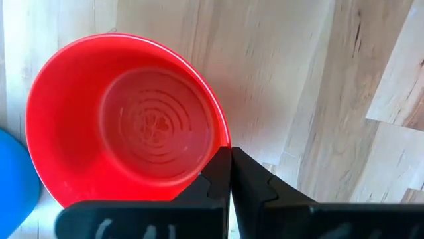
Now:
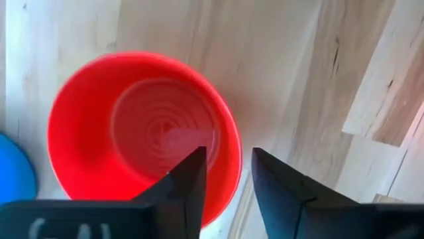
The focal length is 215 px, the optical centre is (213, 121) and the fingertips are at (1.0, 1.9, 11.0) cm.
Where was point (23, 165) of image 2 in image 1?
[26, 165]
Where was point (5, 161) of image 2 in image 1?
[7, 159]
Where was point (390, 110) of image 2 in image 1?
[423, 92]
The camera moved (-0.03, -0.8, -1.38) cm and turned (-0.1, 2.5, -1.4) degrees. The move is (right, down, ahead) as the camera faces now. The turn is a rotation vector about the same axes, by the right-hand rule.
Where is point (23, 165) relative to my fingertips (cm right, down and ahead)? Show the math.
Match in image 1: (26, 165)
Lens distortion: small
Corrected for the turn = (26, 165) rotated by (0.1, -2.5, 1.4) degrees = (8, 162)
Parallax in x = 8 - 23 = -15 px
Pixels from centre = 8 - 213 = -205 px
Depth = (focal length * move right - pixels from centre * move ahead) / parallax = (215 * (-0.03) - (-205) * (-1.38)) / (-15) = (-6.45 - 282.9) / (-15) = -289.35 / (-15) = 19.3 cm
Right of the camera ~ -17.3 cm
Down from the camera ~ 4.0 cm
From the fingertips = (right, down, depth) - fingertips = (-17.3, 4.0, 19.3) - (1.0, 1.9, 11.0) = (-18.3, 2.1, 8.3) cm
Between the fingers? no
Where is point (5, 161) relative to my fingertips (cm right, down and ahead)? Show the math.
Match in image 1: (7, 159)
Lens distortion: small
Corrected for the turn = (7, 159) rotated by (0.1, -2.5, 1.4) degrees = (-13, 155)
Parallax in x = -13 - 5 = -18 px
Pixels from centre = -13 - 213 = -226 px
Depth = (focal length * move right - pixels from centre * move ahead) / parallax = (215 * (-0.03) - (-226) * (-1.38)) / (-18) = (-6.45 - 311.88) / (-18) = -318.33 / (-18) = 17.7 cm
Right of the camera ~ -17.3 cm
Down from the camera ~ 3.3 cm
From the fingertips = (right, down, depth) - fingertips = (-17.3, 3.3, 17.7) - (1.0, 1.9, 11.0) = (-18.3, 1.4, 6.7) cm
Between the fingers? no
